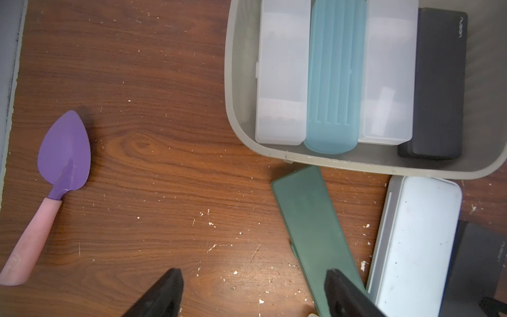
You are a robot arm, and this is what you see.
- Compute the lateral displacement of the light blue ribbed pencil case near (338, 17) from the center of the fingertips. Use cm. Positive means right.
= 12.1
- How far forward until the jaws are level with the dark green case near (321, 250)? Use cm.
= 10.4
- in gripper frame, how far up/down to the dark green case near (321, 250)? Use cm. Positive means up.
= -11.3
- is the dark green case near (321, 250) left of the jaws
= no
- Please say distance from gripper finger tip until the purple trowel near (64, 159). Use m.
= 0.312
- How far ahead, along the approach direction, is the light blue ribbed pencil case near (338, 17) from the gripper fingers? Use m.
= 0.253
